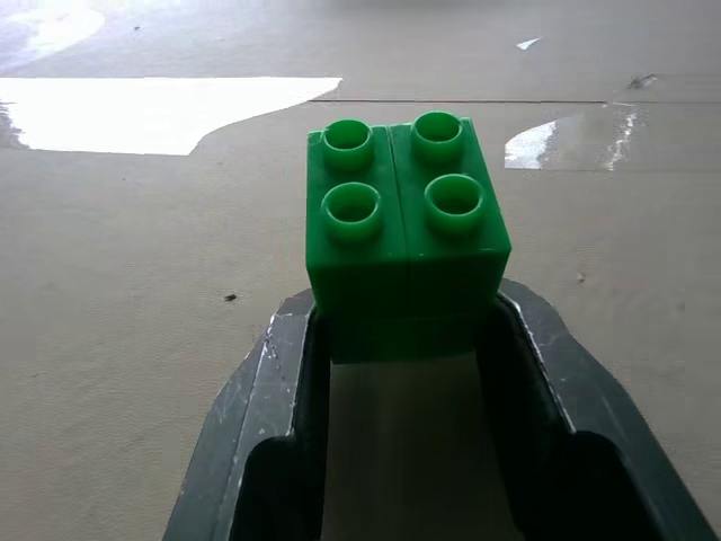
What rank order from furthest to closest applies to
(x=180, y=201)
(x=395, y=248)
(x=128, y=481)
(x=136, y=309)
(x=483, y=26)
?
(x=483, y=26) > (x=180, y=201) > (x=136, y=309) > (x=128, y=481) > (x=395, y=248)

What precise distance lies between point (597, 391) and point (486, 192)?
0.121 ft

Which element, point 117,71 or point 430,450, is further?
point 117,71

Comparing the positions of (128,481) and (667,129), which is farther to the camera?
(667,129)

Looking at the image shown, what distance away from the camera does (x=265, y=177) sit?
0.161 metres

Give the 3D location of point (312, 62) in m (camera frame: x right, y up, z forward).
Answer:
(-0.023, 0.100, 0.210)

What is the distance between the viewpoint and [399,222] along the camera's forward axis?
76 mm

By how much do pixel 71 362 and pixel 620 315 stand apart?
141 millimetres

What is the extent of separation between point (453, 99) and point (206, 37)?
144 millimetres

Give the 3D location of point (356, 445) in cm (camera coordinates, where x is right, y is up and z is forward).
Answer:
(-0.1, -3.4, 8.7)

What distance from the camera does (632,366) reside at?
9.6 centimetres

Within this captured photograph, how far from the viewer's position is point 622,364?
0.096 meters

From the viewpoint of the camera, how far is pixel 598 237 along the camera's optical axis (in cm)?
12.9

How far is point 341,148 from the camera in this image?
0.292 ft

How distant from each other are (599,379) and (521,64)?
0.175 m

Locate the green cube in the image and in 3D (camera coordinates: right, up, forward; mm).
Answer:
(409, 220), at (8, 9, 76)

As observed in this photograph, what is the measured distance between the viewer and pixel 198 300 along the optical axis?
12.8cm

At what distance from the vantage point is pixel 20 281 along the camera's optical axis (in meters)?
0.140
